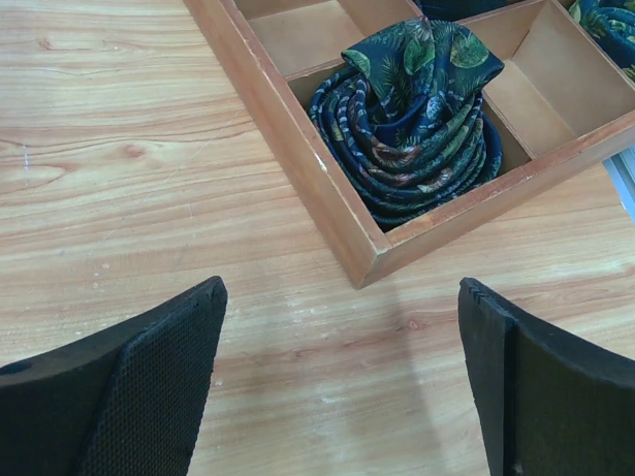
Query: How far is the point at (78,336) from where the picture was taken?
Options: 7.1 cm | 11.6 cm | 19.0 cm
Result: 19.0 cm
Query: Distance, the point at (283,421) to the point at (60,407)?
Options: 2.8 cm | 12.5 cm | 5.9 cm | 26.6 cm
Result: 12.5 cm
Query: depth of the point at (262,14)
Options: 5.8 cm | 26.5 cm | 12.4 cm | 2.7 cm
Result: 26.5 cm
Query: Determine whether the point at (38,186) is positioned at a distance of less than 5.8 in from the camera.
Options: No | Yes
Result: No
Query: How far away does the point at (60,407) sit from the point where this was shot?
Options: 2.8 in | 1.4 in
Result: 2.8 in
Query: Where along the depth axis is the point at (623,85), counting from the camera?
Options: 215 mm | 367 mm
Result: 215 mm
